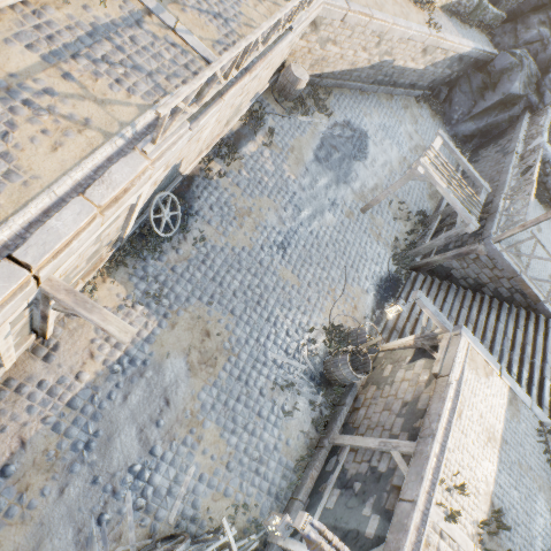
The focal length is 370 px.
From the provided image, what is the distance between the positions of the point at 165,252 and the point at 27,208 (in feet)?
15.4

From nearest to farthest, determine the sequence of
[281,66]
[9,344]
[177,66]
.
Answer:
[9,344] → [177,66] → [281,66]

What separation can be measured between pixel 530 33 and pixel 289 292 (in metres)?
22.6

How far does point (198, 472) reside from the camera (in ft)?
27.0

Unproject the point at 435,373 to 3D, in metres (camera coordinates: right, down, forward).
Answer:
(4.05, 2.50, 9.35)

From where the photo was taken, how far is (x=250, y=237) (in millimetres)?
11685

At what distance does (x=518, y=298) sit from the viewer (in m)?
13.7

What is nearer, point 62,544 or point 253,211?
point 62,544

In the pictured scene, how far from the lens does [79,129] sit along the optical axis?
6341mm

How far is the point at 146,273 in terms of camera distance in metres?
9.43

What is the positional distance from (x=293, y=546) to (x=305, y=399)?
360 cm

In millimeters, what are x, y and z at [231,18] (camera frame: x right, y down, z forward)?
(-1166, -6769, 9938)

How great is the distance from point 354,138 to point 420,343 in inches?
411

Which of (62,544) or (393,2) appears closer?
(62,544)

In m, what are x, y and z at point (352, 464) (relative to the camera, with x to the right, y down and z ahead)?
(1.89, 4.65, 8.94)

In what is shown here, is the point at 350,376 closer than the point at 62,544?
No

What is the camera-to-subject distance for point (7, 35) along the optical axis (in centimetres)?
631

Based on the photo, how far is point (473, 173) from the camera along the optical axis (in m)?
14.9

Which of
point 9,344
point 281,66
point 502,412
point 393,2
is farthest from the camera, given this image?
point 393,2

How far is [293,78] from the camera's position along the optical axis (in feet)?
48.0

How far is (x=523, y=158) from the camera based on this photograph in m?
17.2

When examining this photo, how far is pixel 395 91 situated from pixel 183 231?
1661 cm

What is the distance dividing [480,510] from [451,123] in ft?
71.8
